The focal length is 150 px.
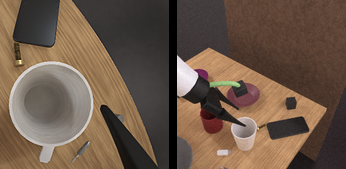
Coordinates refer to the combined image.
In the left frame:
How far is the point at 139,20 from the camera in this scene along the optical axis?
1.473m

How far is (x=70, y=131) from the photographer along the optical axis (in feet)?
0.519

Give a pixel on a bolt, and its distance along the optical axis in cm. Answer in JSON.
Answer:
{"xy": [17, 55], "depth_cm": 21.0}

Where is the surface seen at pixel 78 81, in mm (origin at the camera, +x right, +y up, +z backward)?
(-7, 4, -163)

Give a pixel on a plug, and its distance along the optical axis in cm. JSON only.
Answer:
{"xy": [46, 154], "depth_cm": 22.0}

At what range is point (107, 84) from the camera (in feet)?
0.947

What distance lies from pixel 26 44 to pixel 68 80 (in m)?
0.115

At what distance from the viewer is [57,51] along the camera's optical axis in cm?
25.2

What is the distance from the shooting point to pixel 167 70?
5.178ft

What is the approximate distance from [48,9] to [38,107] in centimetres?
18.2

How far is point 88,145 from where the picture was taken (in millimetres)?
252

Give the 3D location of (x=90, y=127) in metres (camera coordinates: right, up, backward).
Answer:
(0.013, -0.079, -0.266)

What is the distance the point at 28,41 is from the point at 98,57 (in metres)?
0.137

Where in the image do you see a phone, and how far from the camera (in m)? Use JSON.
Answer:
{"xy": [38, 14], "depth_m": 0.236}

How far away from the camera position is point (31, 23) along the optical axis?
0.229m

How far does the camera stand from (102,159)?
0.272 meters

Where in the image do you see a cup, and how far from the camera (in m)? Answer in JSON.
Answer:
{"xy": [51, 104], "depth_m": 0.235}
